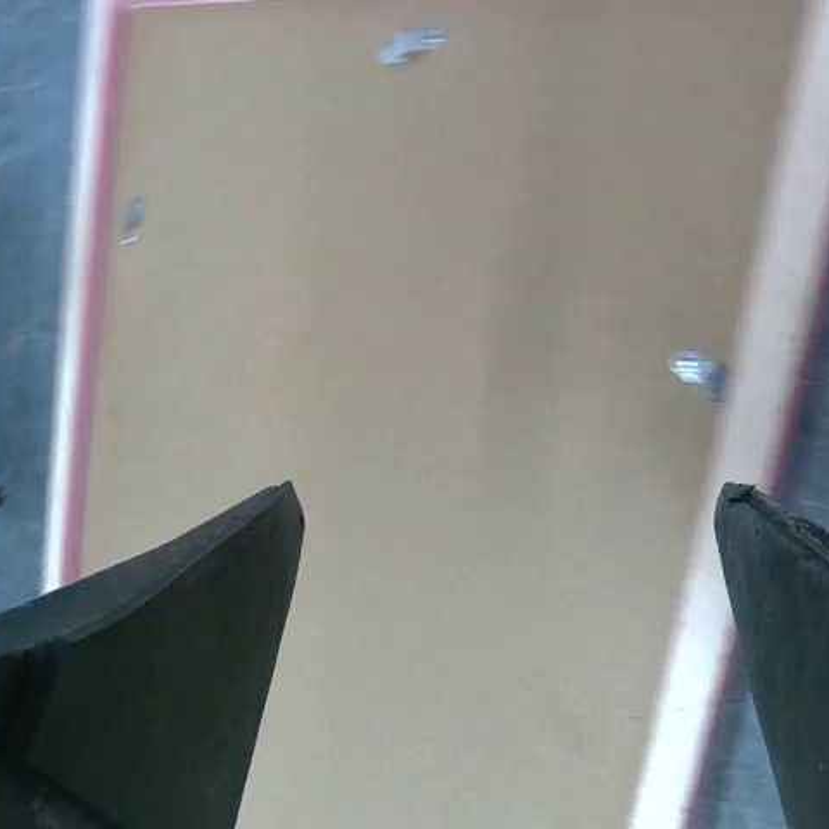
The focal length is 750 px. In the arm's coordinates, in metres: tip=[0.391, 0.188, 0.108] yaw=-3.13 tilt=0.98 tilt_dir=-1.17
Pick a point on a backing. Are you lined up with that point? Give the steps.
Backing: at (477, 259)
Spot straight below the gripper: (663, 467)
Offset right in the picture ≈ -0.067 m
Offset up in the picture ≈ 0.071 m
Picture right, in the arm's axes = (cos(yaw), sin(yaw)) = (cos(-3.13), sin(-3.13)) = (-1.000, -0.012)
Picture up, in the arm's axes = (-sin(yaw), cos(yaw)) = (0.012, -1.000)
Move = offset right * picture right + offset up * picture up = -0.067 * (-1.000, -0.012) + 0.071 * (0.012, -1.000) = (0.068, -0.070) m
Goal = tip + move = (0.391, 0.188) + (0.068, -0.070) = (0.459, 0.118) m
Length of the move = sqrt(0.068^2 + (-0.070)^2) = 0.098 m
Lined up (within 0.02 m)? 0.098 >= 0.02, so no
